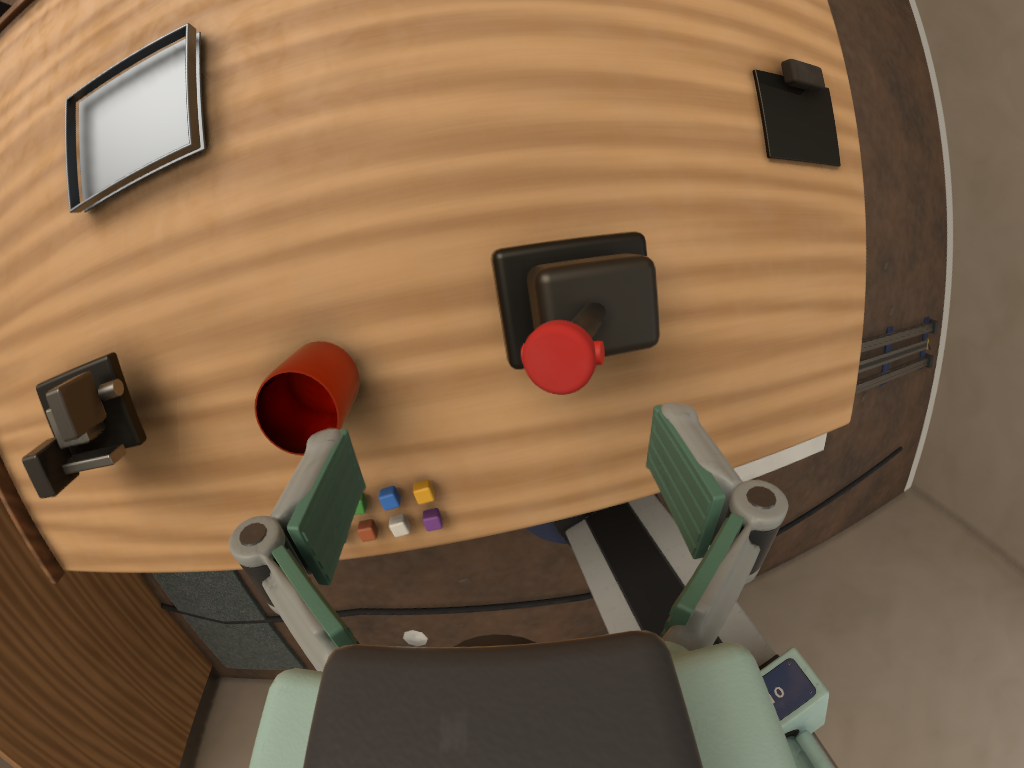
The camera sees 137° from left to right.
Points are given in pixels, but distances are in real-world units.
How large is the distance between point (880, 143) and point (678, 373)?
192.2cm

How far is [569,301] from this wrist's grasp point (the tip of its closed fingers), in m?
0.167

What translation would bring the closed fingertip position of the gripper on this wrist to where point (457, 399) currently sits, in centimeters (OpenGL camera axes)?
(-5.0, 0.5, -28.1)

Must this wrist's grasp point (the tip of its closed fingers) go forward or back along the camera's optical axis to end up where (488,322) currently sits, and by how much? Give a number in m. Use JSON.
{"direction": "forward", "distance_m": 0.261}

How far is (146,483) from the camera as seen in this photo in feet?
1.262

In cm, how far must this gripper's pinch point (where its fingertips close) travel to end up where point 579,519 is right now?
109.6

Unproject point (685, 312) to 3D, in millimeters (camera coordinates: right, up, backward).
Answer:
(185, 76, -425)

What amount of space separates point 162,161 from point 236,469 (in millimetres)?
332

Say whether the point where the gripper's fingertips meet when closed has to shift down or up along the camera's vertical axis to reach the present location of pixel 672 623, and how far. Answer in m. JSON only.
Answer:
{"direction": "down", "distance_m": 0.026}

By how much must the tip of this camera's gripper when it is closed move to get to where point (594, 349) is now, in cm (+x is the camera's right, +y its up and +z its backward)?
(4.2, 3.7, -6.3)

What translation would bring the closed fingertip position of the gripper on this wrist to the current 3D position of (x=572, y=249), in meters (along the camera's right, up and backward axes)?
(0.050, 0.125, -0.184)

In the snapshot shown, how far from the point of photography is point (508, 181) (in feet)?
1.163

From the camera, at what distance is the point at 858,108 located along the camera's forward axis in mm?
1100

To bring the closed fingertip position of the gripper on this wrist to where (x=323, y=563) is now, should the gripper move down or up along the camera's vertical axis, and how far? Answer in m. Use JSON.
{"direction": "down", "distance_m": 0.027}

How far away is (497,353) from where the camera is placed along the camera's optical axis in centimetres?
40.7

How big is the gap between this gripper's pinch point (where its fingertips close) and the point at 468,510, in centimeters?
35.1

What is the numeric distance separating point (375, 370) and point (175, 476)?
29.7 centimetres

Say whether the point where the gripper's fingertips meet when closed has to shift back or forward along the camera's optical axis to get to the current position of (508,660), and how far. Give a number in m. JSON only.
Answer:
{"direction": "back", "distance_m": 0.104}

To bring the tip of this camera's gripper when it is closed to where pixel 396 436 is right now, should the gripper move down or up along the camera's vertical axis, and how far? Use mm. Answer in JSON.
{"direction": "down", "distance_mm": 33}

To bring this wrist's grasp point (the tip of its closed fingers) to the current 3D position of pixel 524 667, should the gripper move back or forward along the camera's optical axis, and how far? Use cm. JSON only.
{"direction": "back", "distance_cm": 10.5}
